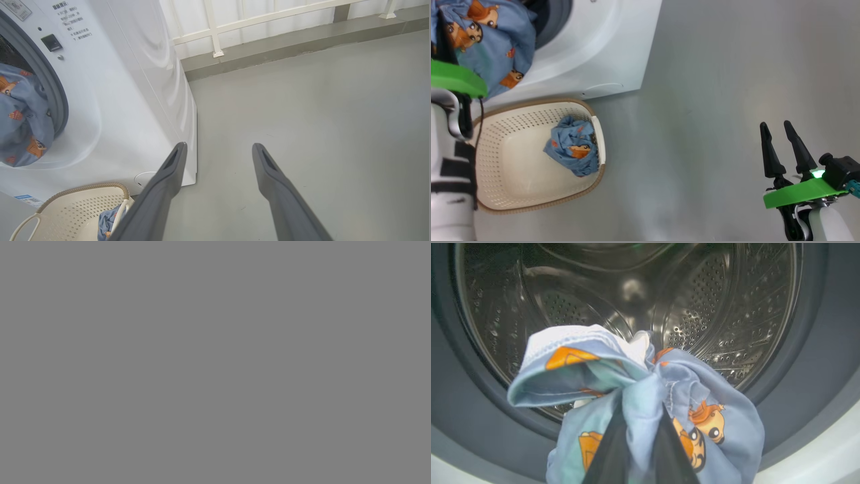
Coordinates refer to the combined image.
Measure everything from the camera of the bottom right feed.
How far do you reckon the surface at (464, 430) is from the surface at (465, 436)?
0.005 m

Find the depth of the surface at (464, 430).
0.116 m

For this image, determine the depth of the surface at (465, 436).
0.115 m

